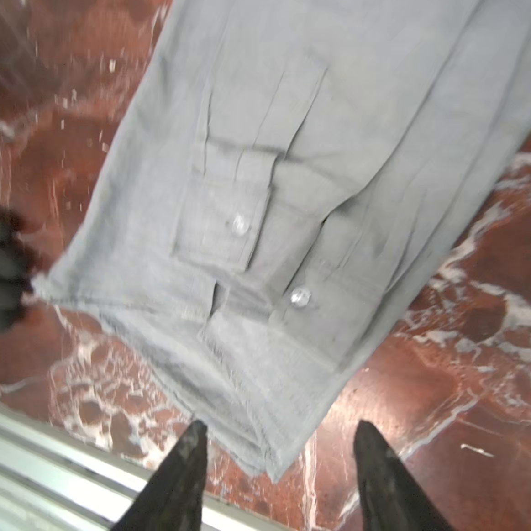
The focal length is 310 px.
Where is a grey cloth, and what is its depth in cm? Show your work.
Position in the image: (332, 115)
Endpoints: (168, 17), (458, 235)
Apparent size = sqrt((458 - 168)^2 + (235 - 17)^2) = 363 px
Actual size ≈ 23.5 cm
Distance = focal length * actual size / apparent size = 310 * 23.5 / 363 = 20.1 cm
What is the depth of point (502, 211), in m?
0.181
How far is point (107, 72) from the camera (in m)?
0.255
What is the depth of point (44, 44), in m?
0.274
